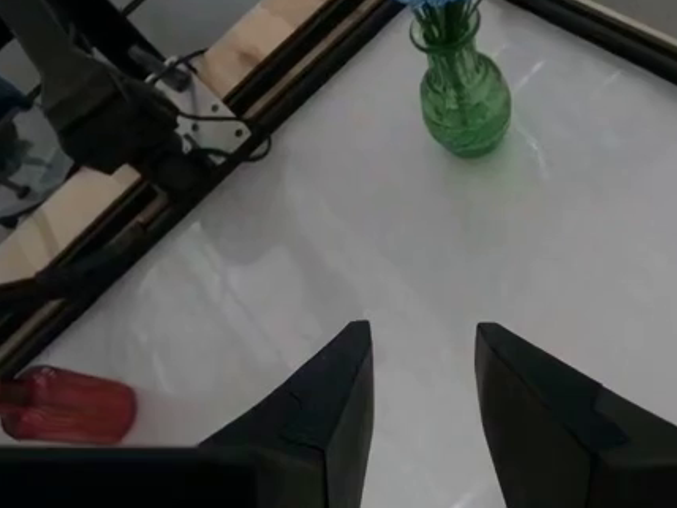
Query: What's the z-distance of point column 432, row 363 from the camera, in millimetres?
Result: 401 mm.
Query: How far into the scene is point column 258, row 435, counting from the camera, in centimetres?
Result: 6 cm.
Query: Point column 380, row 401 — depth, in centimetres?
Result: 41 cm.
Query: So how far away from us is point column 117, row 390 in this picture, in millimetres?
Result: 484 mm.
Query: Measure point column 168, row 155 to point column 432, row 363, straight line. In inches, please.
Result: 13 in.
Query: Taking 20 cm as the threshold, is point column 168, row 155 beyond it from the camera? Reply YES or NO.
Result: YES.
